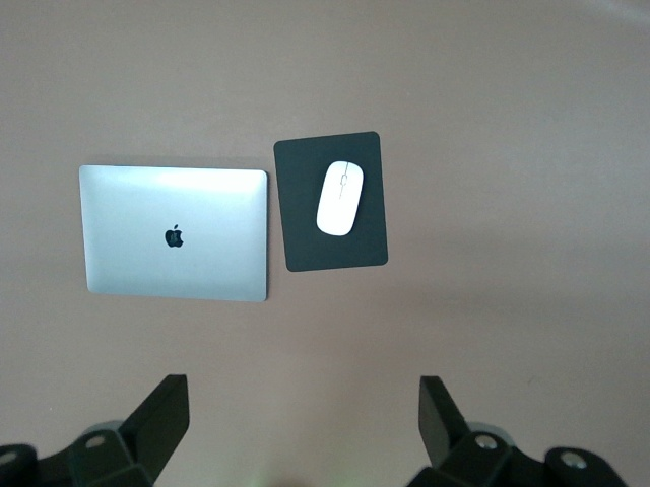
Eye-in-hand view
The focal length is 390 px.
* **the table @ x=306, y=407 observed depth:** 68.1 cm
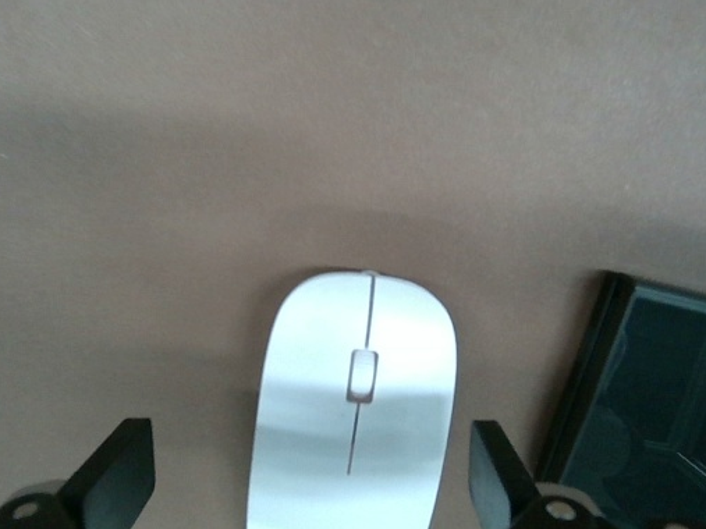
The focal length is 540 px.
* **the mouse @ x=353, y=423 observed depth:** 15.3 cm
